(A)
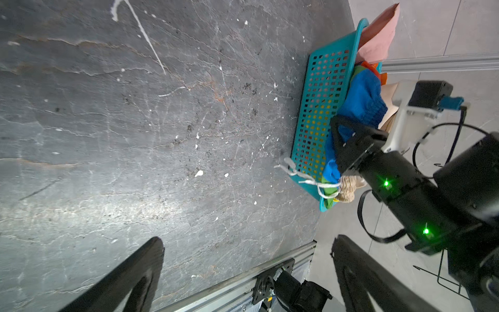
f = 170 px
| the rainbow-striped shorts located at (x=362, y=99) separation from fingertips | 29.3 centimeters |
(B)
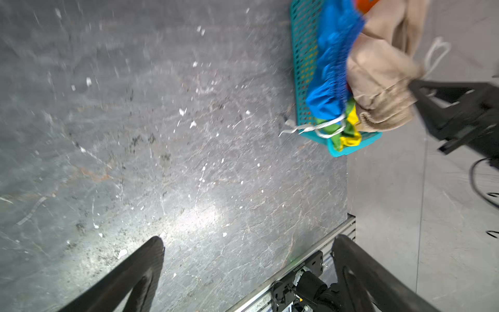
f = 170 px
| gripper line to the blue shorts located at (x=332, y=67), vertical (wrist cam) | Up 7.1 centimeters |
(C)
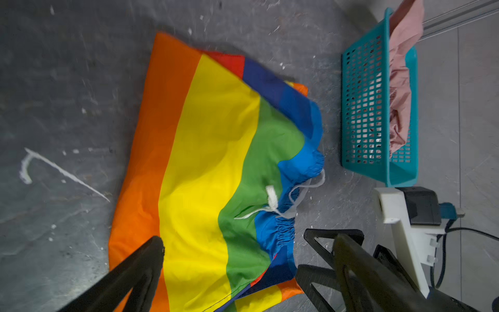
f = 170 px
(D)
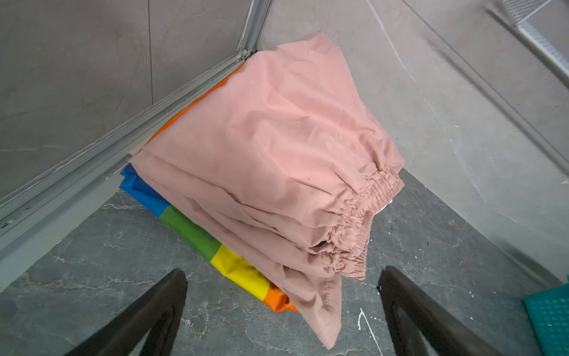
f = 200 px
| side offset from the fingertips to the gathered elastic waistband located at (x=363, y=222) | Right 9.4 centimeters |
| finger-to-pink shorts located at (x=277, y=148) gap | 15.4 centimeters |
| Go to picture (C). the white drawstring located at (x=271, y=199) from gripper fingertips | 11.2 centimeters |
